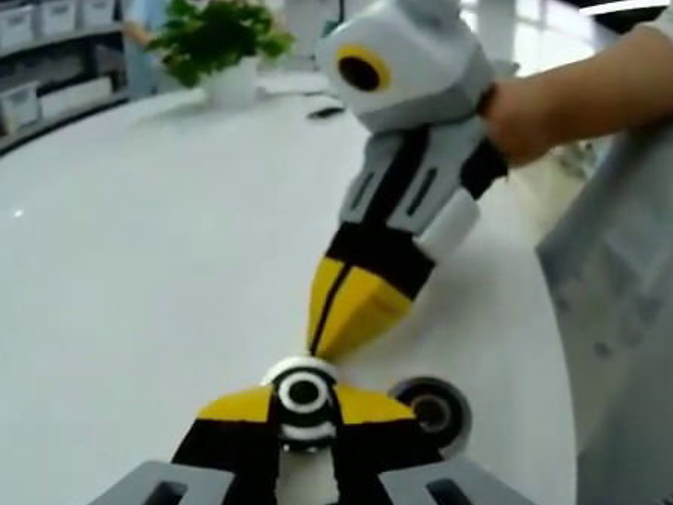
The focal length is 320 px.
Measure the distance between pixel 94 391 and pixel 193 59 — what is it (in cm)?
72.8

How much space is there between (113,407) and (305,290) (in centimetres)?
13.6

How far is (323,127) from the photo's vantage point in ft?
1.776

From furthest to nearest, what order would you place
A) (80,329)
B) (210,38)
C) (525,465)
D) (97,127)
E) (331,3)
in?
(331,3)
(97,127)
(210,38)
(80,329)
(525,465)

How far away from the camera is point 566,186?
266.8cm

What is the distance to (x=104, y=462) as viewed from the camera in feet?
0.307

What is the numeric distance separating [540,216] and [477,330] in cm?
238.5

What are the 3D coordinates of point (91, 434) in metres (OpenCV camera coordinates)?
(-0.114, 0.091, 0.102)

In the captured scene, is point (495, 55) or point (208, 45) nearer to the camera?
point (208, 45)

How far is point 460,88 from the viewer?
121 mm

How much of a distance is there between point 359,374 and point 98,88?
9.160 feet

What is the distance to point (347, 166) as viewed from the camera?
1.265 ft

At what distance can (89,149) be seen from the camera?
1.505 ft

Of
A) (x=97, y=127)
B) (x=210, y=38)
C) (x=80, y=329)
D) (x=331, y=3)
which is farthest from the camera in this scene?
(x=331, y=3)

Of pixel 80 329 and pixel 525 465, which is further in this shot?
pixel 80 329

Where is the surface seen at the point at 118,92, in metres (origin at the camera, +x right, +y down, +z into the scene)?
(-1.655, -1.243, 1.835)

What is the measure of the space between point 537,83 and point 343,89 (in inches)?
4.85

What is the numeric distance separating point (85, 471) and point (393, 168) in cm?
21.8

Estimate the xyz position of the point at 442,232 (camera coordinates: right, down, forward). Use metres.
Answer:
(0.045, -0.008, 0.129)

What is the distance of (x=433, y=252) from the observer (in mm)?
132

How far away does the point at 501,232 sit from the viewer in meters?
0.281

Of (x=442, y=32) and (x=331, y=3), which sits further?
(x=331, y=3)

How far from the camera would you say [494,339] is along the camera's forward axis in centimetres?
17.7
